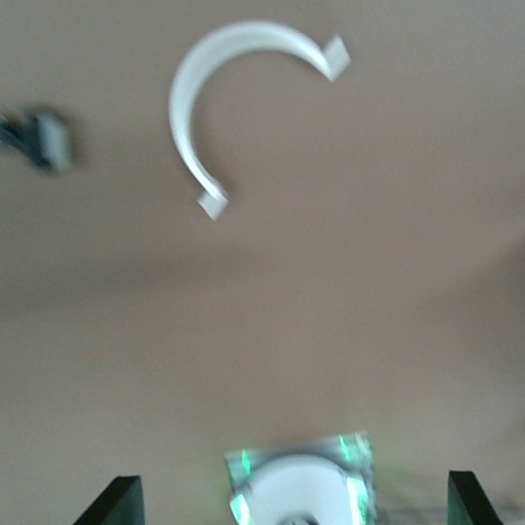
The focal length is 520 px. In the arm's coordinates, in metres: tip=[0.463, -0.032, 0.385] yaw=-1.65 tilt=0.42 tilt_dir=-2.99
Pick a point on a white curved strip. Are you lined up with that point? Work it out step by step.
White curved strip: at (242, 37)
Going straight down, the gripper lands at: (278, 164)
Offset right in the picture ≈ -0.024 m
Offset up in the picture ≈ 0.114 m
Picture right, in the arm's axes = (cos(yaw), sin(yaw)) = (cos(-1.65), sin(-1.65)) = (-0.079, -0.997)
Picture up, in the arm's axes = (-sin(yaw), cos(yaw)) = (0.997, -0.079)
Move = offset right × picture right + offset up × picture up = -0.024 × (-0.079, -0.997) + 0.114 × (0.997, -0.079) = (0.116, 0.015) m
Goal = tip + move = (0.463, -0.032) + (0.116, 0.015) = (0.579, -0.017) m
Length of the move = √(0.116² + 0.015²) = 0.117 m
Lined up (within 0.02 m)? 0.117 ≥ 0.02, so no
